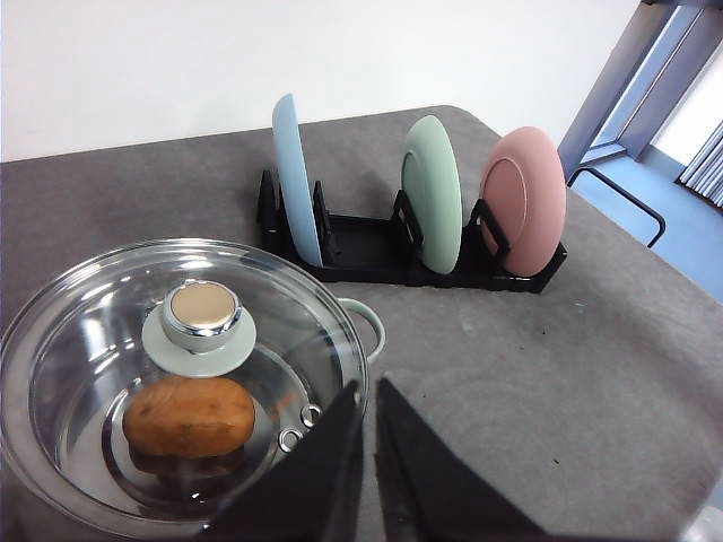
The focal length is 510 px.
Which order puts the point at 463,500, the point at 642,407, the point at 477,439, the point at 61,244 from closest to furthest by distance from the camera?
the point at 463,500, the point at 477,439, the point at 61,244, the point at 642,407

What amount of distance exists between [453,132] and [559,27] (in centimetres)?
46.1

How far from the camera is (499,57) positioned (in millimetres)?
1188

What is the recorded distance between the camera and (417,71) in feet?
3.41

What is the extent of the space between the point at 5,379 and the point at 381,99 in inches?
33.74

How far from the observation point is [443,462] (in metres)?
0.07

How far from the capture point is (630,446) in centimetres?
59.2

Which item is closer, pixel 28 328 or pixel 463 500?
pixel 463 500

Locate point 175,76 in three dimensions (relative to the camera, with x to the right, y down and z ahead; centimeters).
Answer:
(-28.1, -27.2, 72.3)

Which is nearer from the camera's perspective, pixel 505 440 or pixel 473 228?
pixel 505 440

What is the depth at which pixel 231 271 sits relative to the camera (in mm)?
443

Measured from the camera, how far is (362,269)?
2.148 ft

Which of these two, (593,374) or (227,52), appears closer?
(593,374)

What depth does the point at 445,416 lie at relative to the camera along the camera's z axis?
55.0 cm

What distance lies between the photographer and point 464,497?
0.215 feet

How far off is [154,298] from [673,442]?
1.962ft

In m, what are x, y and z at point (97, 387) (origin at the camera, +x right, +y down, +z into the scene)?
(-0.222, 0.094, 0.411)

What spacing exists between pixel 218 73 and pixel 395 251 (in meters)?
0.37

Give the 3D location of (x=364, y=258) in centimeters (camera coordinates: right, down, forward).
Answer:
(-1.6, -1.7, 69.9)

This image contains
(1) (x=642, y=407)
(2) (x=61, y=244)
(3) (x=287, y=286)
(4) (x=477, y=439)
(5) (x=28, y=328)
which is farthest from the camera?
(1) (x=642, y=407)

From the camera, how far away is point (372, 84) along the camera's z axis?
3.228 ft

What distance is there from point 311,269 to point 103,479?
312 mm

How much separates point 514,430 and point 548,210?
257 millimetres
